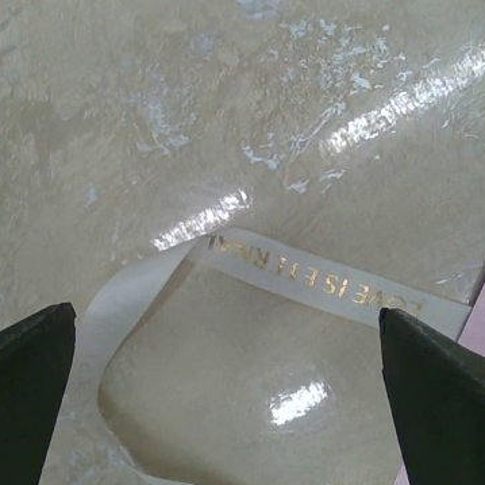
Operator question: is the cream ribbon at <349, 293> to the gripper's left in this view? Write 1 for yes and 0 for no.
0
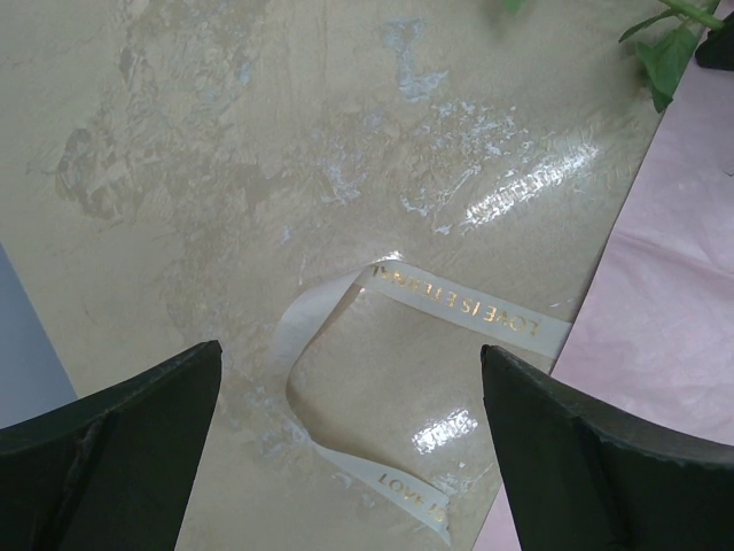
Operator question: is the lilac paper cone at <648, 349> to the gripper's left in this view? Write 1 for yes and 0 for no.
0
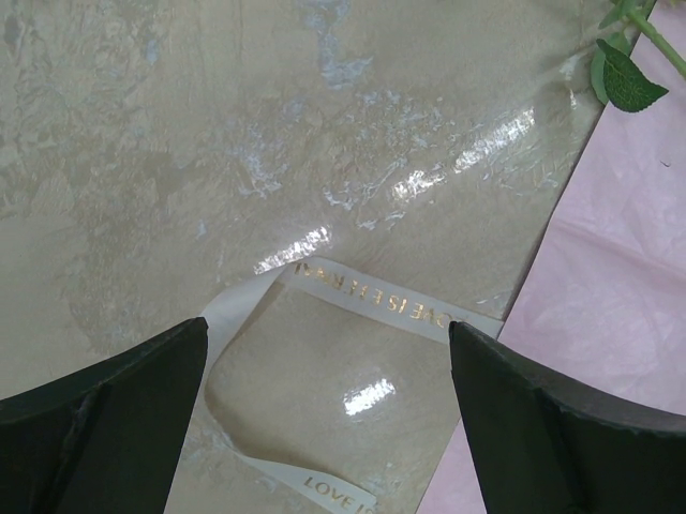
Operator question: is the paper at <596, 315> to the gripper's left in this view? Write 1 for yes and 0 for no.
0
